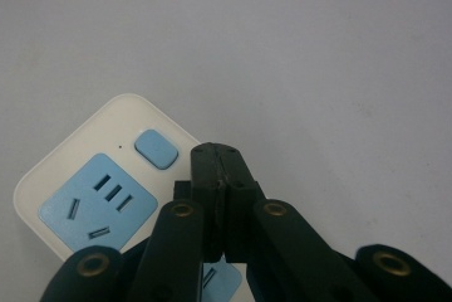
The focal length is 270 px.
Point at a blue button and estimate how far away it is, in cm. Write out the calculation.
Location: (156, 149)
Edge pixels: (140, 135), (172, 162)
Size in pixels = sqrt((172 - 140)^2 + (162 - 135)^2) = 42 px
True size ≈ 1.8 cm
Distance from the camera = focal length * true size / size in pixels = 270 * 1.8 / 42 = 11.6 cm
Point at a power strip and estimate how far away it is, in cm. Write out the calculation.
Location: (93, 194)
Edge pixels: (48, 244), (171, 121)
Size in pixels = sqrt((171 - 48)^2 + (244 - 121)^2) = 174 px
True size ≈ 6.8 cm
Distance from the camera = focal length * true size / size in pixels = 270 * 6.8 / 174 = 10.6 cm
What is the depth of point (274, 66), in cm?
17.1
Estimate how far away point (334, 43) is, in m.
0.181
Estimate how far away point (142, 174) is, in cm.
11.1
